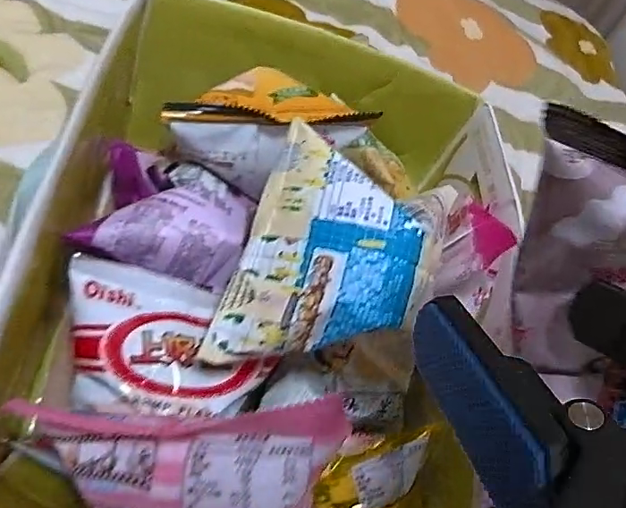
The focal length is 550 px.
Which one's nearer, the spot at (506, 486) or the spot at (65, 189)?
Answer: spot at (506, 486)
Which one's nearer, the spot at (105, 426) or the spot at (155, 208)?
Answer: spot at (105, 426)
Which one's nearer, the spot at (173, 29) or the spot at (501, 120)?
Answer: spot at (173, 29)
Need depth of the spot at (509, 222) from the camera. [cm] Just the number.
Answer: 33.1
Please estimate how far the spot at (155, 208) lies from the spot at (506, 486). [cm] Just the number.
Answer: 23.5
